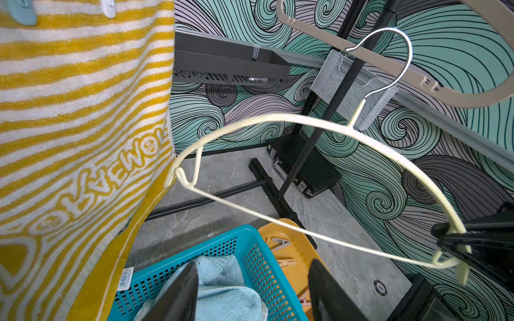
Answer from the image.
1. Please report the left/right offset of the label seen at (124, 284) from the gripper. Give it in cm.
It comes to 22.6 cm to the left.
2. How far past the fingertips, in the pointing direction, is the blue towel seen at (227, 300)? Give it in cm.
Around 13.5 cm to go.
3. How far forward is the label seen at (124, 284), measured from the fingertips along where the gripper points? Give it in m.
Around 0.129 m forward.
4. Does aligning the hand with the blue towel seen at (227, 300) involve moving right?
No
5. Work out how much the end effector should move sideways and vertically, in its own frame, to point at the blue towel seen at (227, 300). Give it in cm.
Move 5.0 cm to the left and 28.5 cm down.
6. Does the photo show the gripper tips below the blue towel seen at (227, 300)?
No.
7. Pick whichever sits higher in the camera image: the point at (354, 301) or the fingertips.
The fingertips are higher in the camera image.
